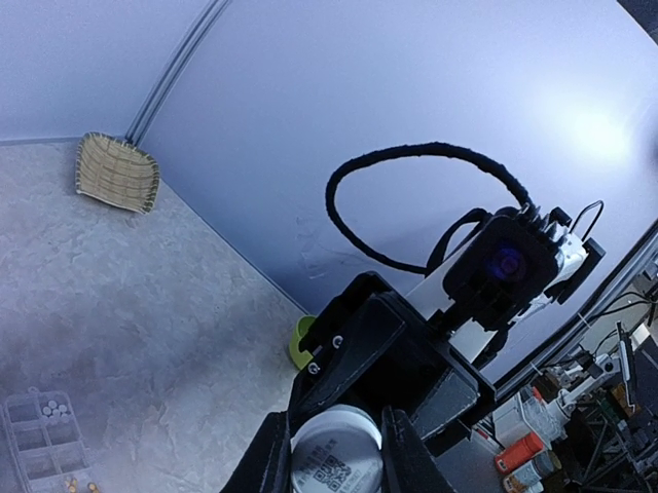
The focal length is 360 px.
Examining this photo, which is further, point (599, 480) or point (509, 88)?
point (599, 480)

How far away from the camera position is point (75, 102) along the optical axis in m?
0.535

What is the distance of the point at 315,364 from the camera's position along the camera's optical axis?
0.172m

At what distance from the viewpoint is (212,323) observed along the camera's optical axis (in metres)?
0.492

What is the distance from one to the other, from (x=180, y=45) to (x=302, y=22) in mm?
279

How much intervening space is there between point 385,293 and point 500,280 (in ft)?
0.191

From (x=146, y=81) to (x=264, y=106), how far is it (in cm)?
28.3

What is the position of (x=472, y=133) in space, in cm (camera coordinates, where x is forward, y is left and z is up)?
(61.5, -26.3, 21.1)

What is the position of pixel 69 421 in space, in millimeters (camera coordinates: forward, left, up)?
(246, 239, -160)

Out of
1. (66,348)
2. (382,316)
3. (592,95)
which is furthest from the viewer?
(592,95)

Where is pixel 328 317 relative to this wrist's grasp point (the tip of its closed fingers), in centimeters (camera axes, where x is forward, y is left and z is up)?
(9.6, 0.2, 1.3)

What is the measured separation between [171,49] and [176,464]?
0.769 m

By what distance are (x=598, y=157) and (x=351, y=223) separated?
20.56 inches

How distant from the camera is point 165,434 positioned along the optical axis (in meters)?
0.310

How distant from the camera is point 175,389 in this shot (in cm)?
36.4

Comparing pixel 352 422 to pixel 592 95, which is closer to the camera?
pixel 352 422

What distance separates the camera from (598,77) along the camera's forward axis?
52.1 cm

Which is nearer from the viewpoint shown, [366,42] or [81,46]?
[81,46]

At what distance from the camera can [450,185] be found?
64.8 centimetres

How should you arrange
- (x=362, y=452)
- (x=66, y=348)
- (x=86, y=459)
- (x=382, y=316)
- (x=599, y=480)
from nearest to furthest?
1. (x=362, y=452)
2. (x=382, y=316)
3. (x=86, y=459)
4. (x=66, y=348)
5. (x=599, y=480)

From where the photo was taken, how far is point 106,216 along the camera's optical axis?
0.493 meters

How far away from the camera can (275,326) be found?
0.587m

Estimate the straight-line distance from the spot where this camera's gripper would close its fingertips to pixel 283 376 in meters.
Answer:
0.439

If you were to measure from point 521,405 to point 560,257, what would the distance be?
84.1 centimetres

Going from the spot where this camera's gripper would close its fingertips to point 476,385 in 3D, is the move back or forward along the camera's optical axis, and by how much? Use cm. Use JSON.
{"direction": "forward", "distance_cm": 5.9}

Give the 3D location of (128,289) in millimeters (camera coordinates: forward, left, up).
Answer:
(425, 265, -55)

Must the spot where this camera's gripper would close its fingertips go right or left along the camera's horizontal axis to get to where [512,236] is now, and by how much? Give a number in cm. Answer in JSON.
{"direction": "right", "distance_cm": 6.8}
